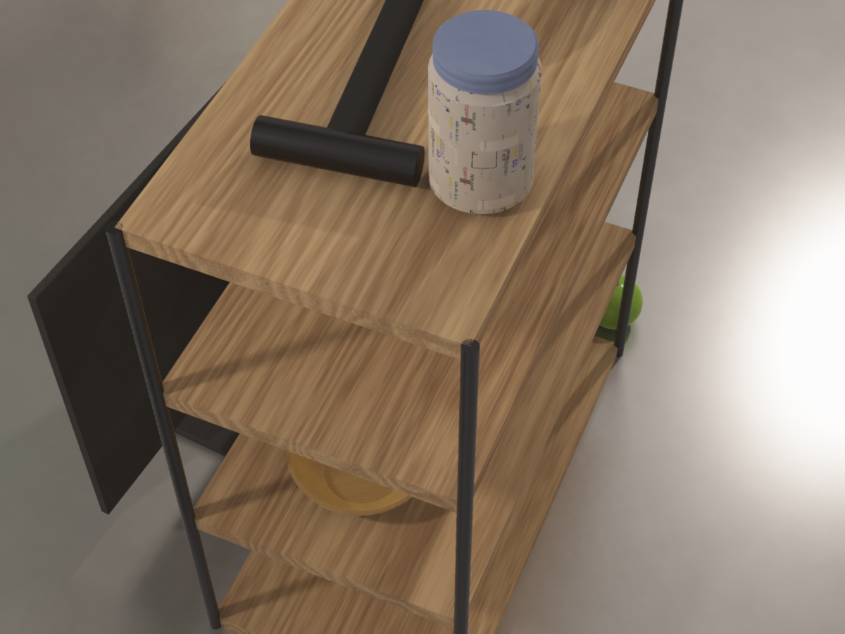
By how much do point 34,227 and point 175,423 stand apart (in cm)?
40.1

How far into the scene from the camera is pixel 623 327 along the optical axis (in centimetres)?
147.0

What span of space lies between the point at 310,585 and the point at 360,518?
0.186 m

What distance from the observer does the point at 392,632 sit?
1.292m

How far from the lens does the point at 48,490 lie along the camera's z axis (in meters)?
1.409

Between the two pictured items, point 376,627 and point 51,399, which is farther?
point 51,399

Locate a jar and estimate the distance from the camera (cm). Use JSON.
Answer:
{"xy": [483, 111], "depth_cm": 82.5}

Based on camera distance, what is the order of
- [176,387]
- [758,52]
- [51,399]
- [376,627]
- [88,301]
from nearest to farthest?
1. [176,387]
2. [88,301]
3. [376,627]
4. [51,399]
5. [758,52]

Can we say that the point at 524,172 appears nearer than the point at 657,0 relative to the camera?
Yes

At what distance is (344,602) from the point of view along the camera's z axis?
51.64 inches

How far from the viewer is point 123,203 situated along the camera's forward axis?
1.125m

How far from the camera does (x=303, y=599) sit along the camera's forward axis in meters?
1.314

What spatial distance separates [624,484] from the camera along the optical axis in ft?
4.624

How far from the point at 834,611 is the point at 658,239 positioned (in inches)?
18.90

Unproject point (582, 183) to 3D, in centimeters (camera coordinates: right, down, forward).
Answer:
(13.1, -10.9, 116.2)

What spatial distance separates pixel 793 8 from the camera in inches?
73.65

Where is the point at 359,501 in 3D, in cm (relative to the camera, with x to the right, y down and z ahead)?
(-5.2, 15.2, 117.1)

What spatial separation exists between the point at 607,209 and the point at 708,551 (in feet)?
1.302
